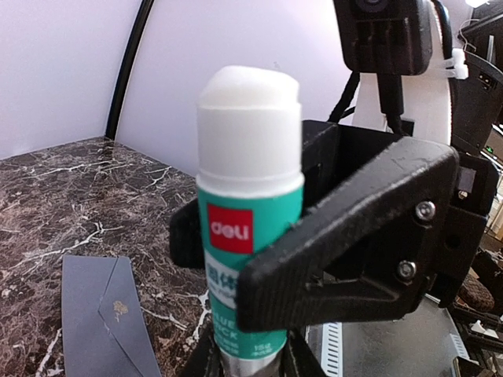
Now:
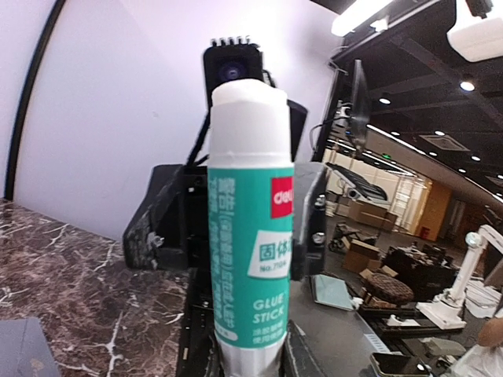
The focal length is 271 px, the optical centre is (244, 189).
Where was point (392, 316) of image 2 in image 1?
[478, 321]
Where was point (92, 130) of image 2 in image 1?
[206, 75]
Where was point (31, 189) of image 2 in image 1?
[135, 130]
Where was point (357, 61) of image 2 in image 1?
[491, 37]
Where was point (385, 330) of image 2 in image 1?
[470, 335]
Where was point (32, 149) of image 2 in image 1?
[139, 90]
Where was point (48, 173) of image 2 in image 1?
[155, 114]
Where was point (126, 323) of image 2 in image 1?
hidden
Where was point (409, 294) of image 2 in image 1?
[491, 302]
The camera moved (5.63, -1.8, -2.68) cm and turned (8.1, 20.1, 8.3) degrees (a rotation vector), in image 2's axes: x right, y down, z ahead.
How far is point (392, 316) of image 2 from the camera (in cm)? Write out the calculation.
Same point in image 1: (478, 321)
Lens distortion: too large to triangulate
Depth by eye ~ 67.0 cm
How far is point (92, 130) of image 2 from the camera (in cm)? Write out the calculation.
Same point in image 1: (206, 75)
Lens distortion: too large to triangulate
Depth by eye ~ 74.7 cm
